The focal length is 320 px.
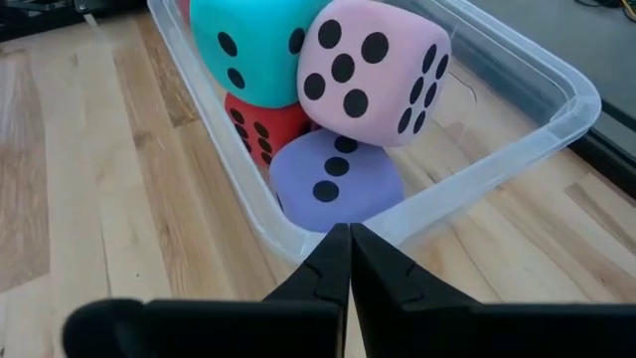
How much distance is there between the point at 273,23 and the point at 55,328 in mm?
276

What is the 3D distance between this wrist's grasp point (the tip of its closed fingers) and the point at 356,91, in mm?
113

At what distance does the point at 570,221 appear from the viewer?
0.288 metres

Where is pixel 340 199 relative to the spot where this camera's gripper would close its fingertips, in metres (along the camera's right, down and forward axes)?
(0.004, -0.006, 0.099)

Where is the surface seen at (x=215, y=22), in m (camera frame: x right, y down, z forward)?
(-0.066, -0.101, 0.207)

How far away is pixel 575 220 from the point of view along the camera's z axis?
0.289 m

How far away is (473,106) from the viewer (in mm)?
372

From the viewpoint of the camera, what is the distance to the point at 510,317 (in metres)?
0.035

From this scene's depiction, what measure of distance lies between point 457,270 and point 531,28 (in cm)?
232.3

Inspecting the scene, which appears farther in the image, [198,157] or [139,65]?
[139,65]

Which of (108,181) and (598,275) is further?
(108,181)

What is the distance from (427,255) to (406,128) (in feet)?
0.394

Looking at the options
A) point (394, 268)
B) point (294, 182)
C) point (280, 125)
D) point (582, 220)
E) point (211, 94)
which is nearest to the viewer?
point (394, 268)

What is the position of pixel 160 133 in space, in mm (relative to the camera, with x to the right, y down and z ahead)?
(-175, -51, 358)

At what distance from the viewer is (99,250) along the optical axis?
28.1 cm

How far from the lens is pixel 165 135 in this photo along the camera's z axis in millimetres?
356

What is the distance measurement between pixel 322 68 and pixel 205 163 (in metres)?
0.183

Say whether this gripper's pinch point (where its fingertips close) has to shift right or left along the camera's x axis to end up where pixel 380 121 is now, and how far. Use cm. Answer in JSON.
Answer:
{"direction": "right", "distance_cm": 2.7}

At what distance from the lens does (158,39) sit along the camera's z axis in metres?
0.460

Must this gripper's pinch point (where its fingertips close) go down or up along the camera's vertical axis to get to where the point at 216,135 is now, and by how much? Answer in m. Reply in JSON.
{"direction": "up", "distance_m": 0.040}

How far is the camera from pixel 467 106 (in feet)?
1.220

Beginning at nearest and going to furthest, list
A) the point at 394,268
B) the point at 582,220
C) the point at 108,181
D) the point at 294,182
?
the point at 394,268, the point at 294,182, the point at 582,220, the point at 108,181

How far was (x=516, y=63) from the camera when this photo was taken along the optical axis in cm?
19.7

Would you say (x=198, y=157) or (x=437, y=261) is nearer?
(x=437, y=261)

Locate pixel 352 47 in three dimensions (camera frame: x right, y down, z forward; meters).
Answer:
(0.020, -0.079, 0.192)

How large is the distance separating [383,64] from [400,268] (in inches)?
5.64

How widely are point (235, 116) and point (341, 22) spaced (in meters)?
0.131
